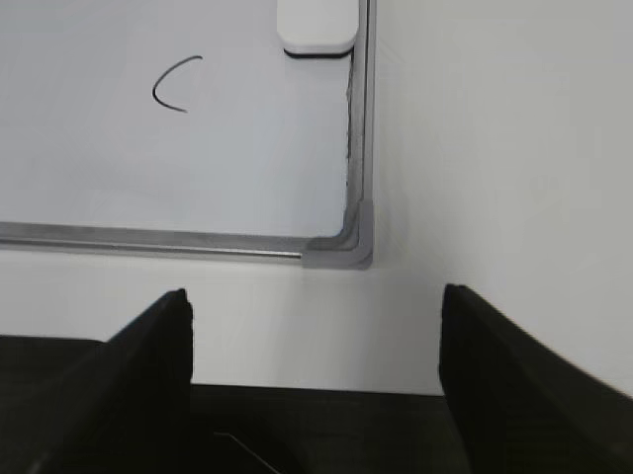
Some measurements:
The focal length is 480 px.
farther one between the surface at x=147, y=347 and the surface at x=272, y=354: The surface at x=272, y=354
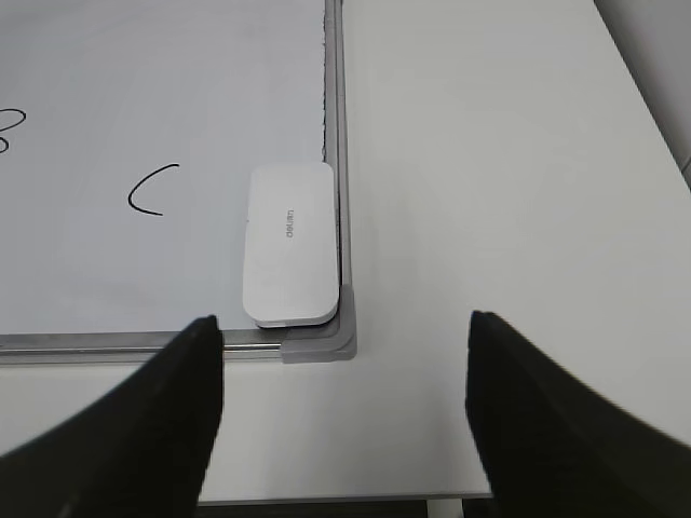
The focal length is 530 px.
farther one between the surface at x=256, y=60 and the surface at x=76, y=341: The surface at x=256, y=60
